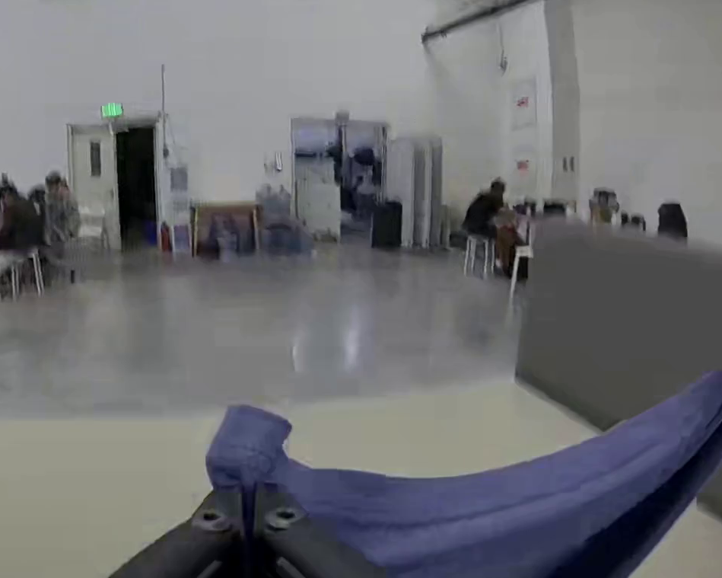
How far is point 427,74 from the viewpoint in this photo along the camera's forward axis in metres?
7.142

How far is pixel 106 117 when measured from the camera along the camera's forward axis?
17.421 ft

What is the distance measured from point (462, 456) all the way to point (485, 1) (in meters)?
8.431

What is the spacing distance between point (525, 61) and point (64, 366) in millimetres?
8349

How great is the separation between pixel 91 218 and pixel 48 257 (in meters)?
1.902

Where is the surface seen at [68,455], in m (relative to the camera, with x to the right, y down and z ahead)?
(-0.615, 0.370, 0.739)

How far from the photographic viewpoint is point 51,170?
5162 millimetres

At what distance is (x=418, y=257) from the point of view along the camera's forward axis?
6.597 metres

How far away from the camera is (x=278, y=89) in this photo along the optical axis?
20.575ft

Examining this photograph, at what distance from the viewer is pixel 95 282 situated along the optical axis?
4.200m

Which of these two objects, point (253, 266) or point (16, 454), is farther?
point (253, 266)

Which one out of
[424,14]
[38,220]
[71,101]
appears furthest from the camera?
[424,14]

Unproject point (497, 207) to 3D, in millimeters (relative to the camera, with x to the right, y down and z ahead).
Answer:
(1759, -1010, 5378)

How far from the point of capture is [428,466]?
886 millimetres

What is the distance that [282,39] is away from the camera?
20.006 feet

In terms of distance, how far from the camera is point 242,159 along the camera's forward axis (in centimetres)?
630.9

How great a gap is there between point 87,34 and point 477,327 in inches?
259.57

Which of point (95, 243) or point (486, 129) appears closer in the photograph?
point (95, 243)

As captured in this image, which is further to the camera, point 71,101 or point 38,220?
point 71,101

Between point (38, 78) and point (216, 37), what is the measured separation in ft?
9.366

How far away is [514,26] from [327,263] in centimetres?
590.3

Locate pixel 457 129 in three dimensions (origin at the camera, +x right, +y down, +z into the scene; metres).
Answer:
(1.859, -2.846, 7.555)

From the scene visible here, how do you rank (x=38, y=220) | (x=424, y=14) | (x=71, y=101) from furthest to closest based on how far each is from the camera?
1. (x=424, y=14)
2. (x=71, y=101)
3. (x=38, y=220)
